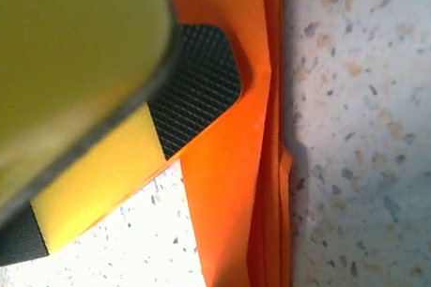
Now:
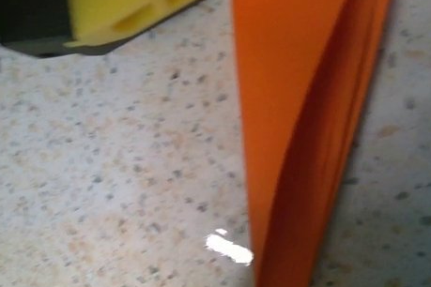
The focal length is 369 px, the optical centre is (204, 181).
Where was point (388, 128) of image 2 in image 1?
out of view
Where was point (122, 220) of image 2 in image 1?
out of view
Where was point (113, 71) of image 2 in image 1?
[129, 226]
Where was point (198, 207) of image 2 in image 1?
out of view
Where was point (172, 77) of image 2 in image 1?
[173, 241]
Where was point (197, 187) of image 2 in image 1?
out of view
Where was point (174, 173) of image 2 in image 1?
out of view
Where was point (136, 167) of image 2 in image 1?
out of view
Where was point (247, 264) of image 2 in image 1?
out of view
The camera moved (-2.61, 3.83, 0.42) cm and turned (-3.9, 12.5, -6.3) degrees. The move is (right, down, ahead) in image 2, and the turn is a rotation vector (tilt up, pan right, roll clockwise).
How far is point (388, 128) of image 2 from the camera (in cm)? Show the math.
In image 1: out of view, so can't triangulate
Depth ≈ 7.4 cm
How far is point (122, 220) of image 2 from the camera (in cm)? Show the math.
In image 1: out of view, so can't triangulate
Depth ≈ 12.4 cm
